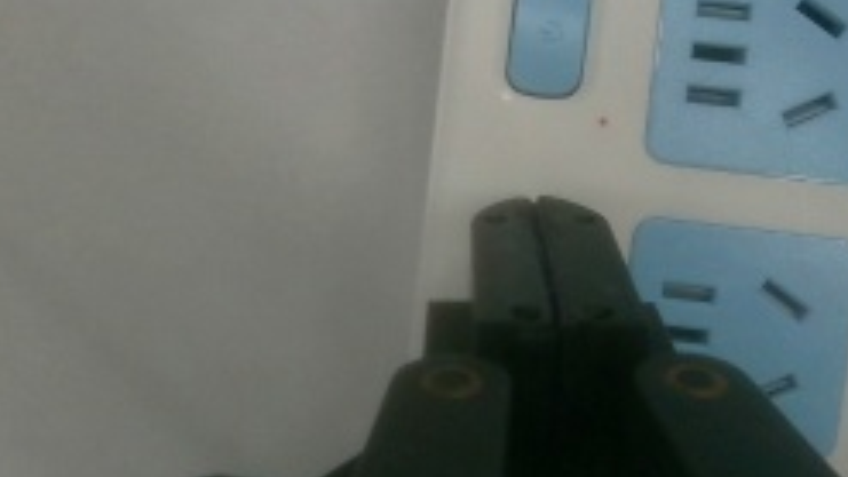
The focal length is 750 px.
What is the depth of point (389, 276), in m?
0.14
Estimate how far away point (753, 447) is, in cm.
6.2
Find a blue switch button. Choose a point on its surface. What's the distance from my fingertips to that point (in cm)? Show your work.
Where the fingertips would meet: at (524, 252), depth ≈ 11.2 cm
Blue switch button: at (547, 36), depth ≈ 11.2 cm
Forward = object depth − fingertip depth = 11.2 − 11.2 = 0.0 cm
Right of the fingertips ≈ 0.3 cm
Down from the fingertips ≈ -3.2 cm
Straight-line distance = √(forward² + right² + down²) = √(0.0² + 0.3² + (-3.2)²) = 3.2 cm
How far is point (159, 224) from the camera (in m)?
0.14
